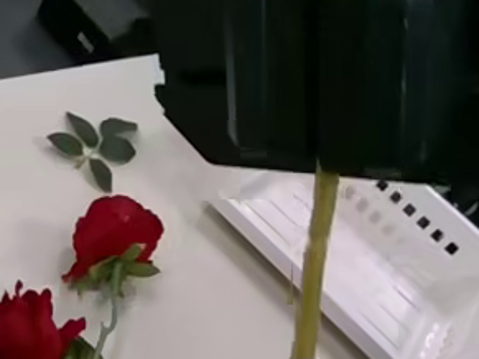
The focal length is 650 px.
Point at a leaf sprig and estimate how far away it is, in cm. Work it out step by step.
Pixel: (79, 142)
Opposite edges: (66, 116), (125, 162)
Size in pixels = √((125 − 66)² + (162 − 116)²) = 75 px
Real size ≈ 9.0 cm
Depth = focal length × real size ÷ size in pixels = 650 × 9.0 ÷ 75 = 78.0 cm
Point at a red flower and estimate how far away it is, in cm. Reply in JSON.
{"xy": [25, 333], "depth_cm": 45.2}
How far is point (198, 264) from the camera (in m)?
0.699
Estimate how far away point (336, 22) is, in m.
0.094
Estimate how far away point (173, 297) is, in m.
0.641
